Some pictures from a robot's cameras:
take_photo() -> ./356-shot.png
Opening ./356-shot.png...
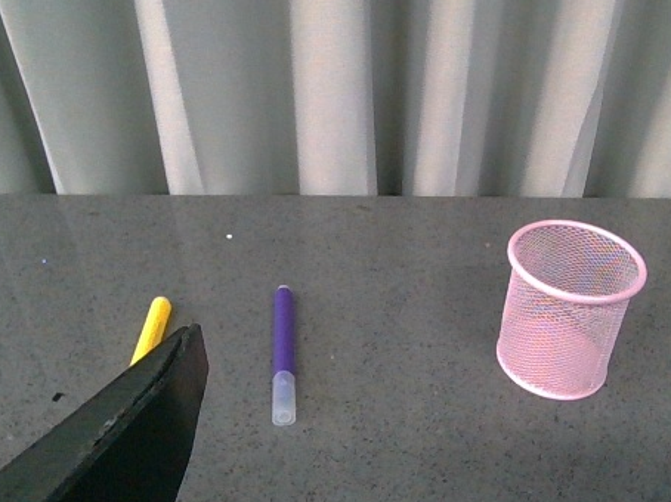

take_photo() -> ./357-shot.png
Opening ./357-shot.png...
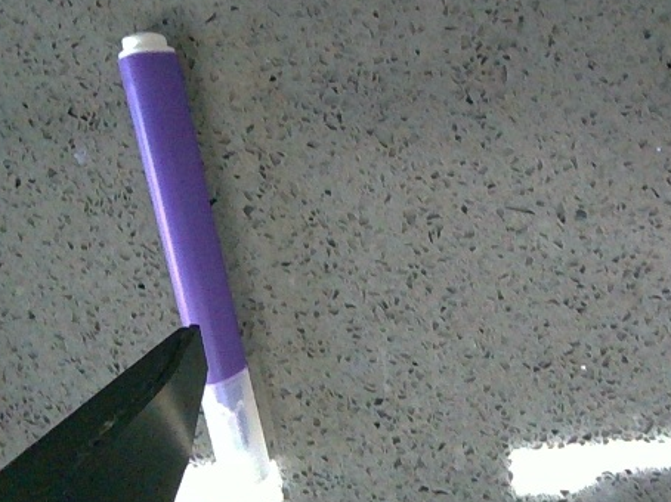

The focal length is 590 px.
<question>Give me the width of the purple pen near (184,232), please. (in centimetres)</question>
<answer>It's about 1.5 cm across.</answer>
